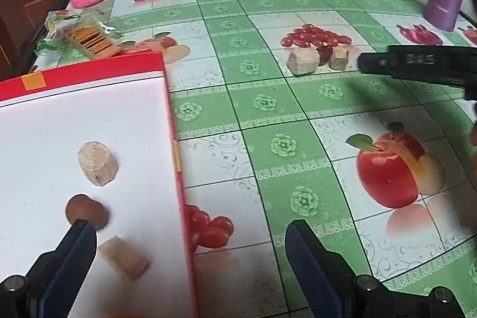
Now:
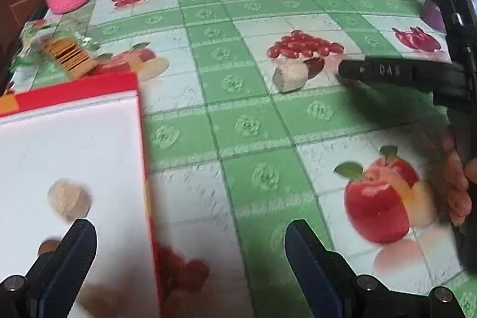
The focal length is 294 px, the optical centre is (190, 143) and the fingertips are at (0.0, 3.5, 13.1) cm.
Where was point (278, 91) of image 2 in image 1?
[292, 75]
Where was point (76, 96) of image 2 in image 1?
[103, 74]
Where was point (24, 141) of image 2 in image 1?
[49, 116]
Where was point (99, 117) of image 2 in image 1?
[125, 93]
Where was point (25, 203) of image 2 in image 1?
[50, 169]
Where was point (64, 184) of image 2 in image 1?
[94, 146]
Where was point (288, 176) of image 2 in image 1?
[304, 145]
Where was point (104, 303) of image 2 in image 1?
[131, 256]
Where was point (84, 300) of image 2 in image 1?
[112, 253]
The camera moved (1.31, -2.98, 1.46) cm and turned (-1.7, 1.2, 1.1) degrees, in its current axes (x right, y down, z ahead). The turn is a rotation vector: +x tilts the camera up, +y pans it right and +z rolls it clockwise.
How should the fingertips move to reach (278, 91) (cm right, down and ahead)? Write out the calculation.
In image 1: (292, 75)
Lens distortion: too large to triangulate
Depth ≈ 25.5 cm
Right of the camera ≈ 7.9 cm
Down from the camera ≈ -4.7 cm
From the fingertips = (right, down, depth) - fingertips = (7.9, -4.7, 25.5) - (0.0, 3.5, 13.1) = (7.9, -8.2, 12.4) cm
Between the fingers? no
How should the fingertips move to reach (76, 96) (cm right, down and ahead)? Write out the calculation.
In image 1: (103, 74)
Lens distortion: small
Corrected for the turn = (103, 74) rotated by (1.7, -1.2, -1.1) degrees = (94, 66)
Disparity in y = 66 - 96 = -30 px
Pixels from centre = 66 - 143 = -77 px
Depth = (focal length × move down - pixels from centre × move ahead) / disparity = (294 × (-2.98) - (-77) × 1.46) / (-30) = (-876.12 - (-112.42)) / (-30) = -763.7 / (-30) = 25.5 cm
Right of the camera ≈ -10.6 cm
Down from the camera ≈ -4.3 cm
From the fingertips = (right, down, depth) - fingertips = (-10.6, -4.3, 25.5) - (0.0, 3.5, 13.1) = (-10.6, -7.8, 12.4) cm
Between the fingers? no
